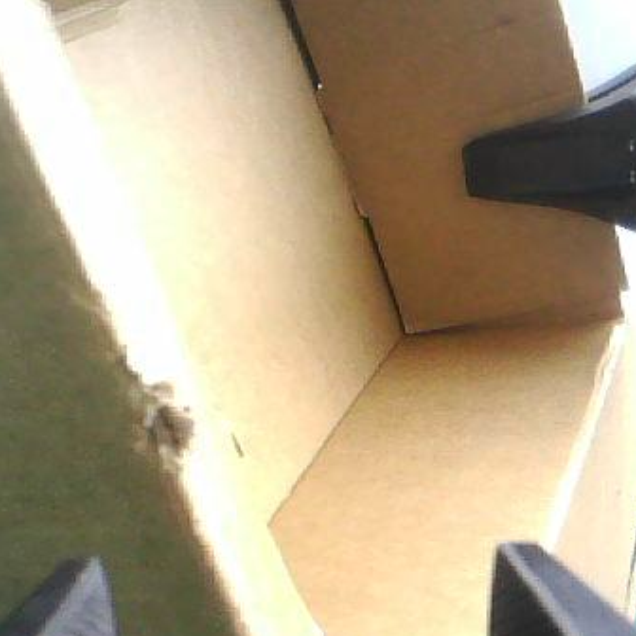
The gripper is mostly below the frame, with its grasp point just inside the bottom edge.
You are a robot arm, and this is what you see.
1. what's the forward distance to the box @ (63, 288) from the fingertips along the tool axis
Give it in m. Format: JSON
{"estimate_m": 0.009}
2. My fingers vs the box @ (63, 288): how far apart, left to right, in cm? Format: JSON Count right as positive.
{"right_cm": -2.9}
